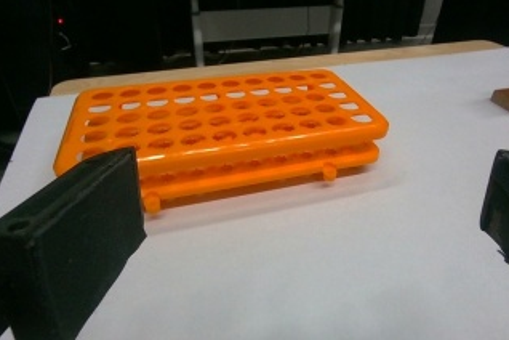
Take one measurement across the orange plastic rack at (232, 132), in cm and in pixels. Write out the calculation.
Actual size ≈ 24.1 cm
Edges: (58, 156), (388, 126)
Size in pixels = √((388 − 58)² + (156 − 126)²) = 331 px
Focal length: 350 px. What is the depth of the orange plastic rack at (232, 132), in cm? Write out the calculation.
Depth = focal length × actual size ÷ size in pixels = 350 × 24.1 ÷ 331 = 25.5 cm
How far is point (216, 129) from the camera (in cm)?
26.4
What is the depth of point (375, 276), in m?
0.218
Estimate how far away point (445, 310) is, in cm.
20.1
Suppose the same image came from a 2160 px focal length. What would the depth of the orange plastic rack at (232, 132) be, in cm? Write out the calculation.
Depth = focal length × actual size ÷ size in pixels = 2160 × 24.1 ÷ 331 = 157.3 cm
